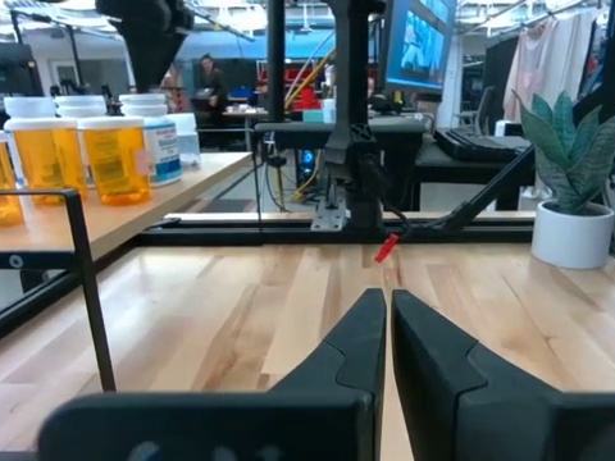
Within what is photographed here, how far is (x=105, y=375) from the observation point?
0.878 ft

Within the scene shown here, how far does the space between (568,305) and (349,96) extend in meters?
0.39

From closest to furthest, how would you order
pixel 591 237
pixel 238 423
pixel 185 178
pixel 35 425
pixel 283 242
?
pixel 238 423
pixel 35 425
pixel 185 178
pixel 591 237
pixel 283 242

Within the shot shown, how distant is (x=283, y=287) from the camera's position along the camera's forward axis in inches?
20.50

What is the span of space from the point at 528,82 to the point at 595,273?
12.631 feet

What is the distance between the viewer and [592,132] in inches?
18.94

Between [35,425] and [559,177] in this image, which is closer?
[35,425]

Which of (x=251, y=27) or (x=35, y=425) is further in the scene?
(x=251, y=27)

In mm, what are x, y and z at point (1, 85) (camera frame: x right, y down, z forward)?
(-2388, -1144, 3516)

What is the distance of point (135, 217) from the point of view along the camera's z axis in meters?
0.31

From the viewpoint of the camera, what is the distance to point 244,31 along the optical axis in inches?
163.41

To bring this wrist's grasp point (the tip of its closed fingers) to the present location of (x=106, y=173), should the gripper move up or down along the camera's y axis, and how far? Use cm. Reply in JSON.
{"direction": "up", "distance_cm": 6.6}

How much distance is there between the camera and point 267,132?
1129mm

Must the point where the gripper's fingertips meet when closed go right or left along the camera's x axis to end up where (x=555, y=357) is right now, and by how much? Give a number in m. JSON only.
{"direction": "right", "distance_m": 0.202}

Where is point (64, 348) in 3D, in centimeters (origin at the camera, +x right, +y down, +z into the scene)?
(-23.1, 11.4, 42.0)

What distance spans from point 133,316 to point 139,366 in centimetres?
10.0

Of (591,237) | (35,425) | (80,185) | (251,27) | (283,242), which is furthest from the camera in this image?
(251,27)

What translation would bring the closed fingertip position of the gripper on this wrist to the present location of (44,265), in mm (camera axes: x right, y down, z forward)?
(-170, 0, 142)

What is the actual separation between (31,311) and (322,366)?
1.694ft

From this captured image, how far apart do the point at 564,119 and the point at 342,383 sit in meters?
0.60

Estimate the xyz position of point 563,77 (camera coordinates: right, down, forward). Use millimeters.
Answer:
(2240, -1347, 3411)

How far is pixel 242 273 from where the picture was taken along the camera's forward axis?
566 millimetres

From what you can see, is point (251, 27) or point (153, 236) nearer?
point (153, 236)

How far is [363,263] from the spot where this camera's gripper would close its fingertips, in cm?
47.3

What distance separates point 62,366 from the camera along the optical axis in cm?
39.1

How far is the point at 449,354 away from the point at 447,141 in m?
1.10

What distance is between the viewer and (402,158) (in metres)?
1.04
